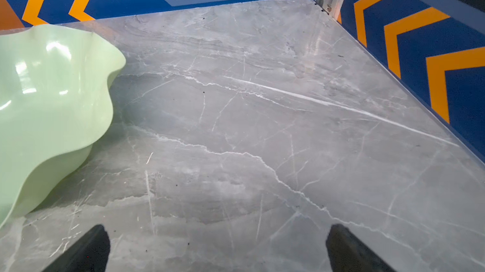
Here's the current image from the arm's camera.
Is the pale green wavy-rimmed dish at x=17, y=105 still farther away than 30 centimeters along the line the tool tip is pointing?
no
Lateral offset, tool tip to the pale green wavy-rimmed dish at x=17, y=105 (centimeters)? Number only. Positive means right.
-22.1
